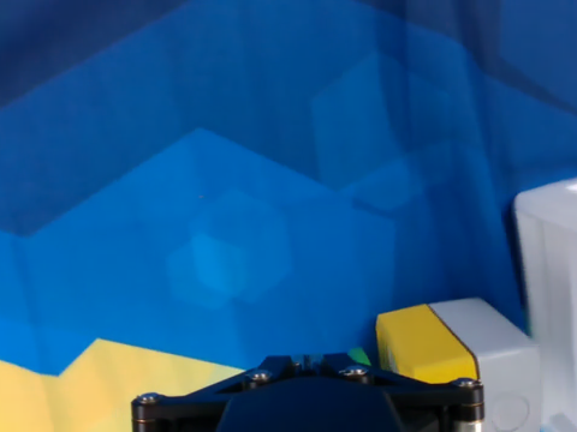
Check whether the distance from the camera to the yellow housing near [426, 346] exceeds 8 inches. Write 1 for yes and 0 for no.
1
Depth estimate for point [242, 29], please. Measure in inches. A rough figure will do.
roughly 11 inches
Camera-to-point [477, 117] range? Measure in inches. A rough figure will do.
roughly 12 inches
Give me the range from the camera to point [543, 148]. Measure in inches. A rough figure will do.
roughly 13 inches
Estimate the distance from the camera to point [404, 277]. Measure in inches. A rough figure will do.
roughly 13 inches
the depth at point [124, 371]? Measure in inches. A rough figure will do.
roughly 12 inches
How much distance separates the camera from point [221, 213]? Measure in inches. A rough figure will do.
roughly 12 inches
Compute the depth of point [23, 303] in camera coordinates. Measure in inches. A rough figure will do.
roughly 12 inches
